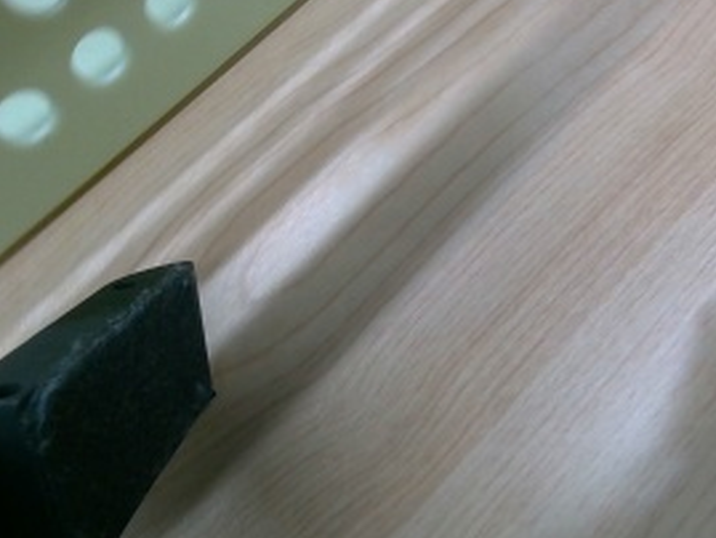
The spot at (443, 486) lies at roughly 9.1 centimeters from the camera.
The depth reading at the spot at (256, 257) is 11.0 centimeters.
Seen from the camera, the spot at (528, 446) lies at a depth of 9.1 centimeters.
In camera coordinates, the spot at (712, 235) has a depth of 9.7 centimeters.
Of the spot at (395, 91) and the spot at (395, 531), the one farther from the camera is the spot at (395, 91).
